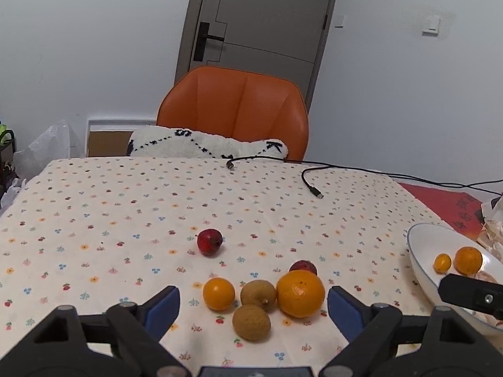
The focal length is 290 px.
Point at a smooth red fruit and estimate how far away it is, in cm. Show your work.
Pixel: (210, 239)
Endpoints: (203, 253), (215, 229)
Size in pixels = sqrt((215 - 203)**2 + (253 - 229)**2) = 27 px
Actual size ~ 2.6 cm
Distance from the camera = focal length * actual size / size in pixels = 290 * 2.6 / 27 = 27.9 cm
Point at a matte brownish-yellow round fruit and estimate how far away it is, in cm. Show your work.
Pixel: (250, 320)
Endpoints: (232, 322), (270, 322)
Size in pixels = 270 - 232 = 38 px
Actual size ~ 2.7 cm
Distance from the camera = focal length * actual size / size in pixels = 290 * 2.7 / 38 = 20.6 cm
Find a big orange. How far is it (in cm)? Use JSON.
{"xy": [301, 292], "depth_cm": 20.8}
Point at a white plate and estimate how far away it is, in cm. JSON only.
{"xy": [426, 239], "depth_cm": 33.6}
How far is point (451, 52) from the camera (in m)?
0.78
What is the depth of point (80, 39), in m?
1.09
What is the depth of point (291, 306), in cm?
20.8
